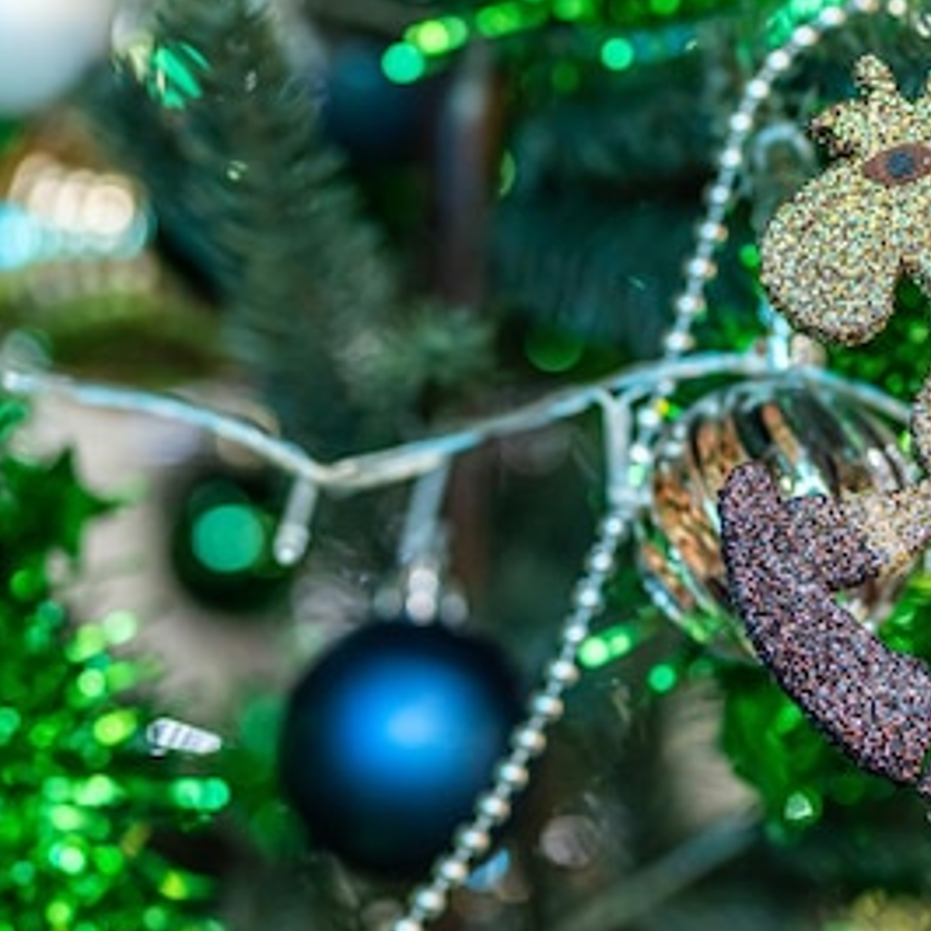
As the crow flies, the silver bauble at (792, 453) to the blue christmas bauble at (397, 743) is 11.5 cm.
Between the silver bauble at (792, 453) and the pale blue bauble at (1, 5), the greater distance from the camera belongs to the pale blue bauble.
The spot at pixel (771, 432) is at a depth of 70.2 cm.
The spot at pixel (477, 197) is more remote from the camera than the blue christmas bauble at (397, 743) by 13.5 cm.
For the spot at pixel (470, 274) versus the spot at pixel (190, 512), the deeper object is the spot at pixel (190, 512).
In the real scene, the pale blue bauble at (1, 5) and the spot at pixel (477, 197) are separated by 12.0 cm, point to point.
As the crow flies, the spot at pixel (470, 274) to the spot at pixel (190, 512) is 16.8 cm.
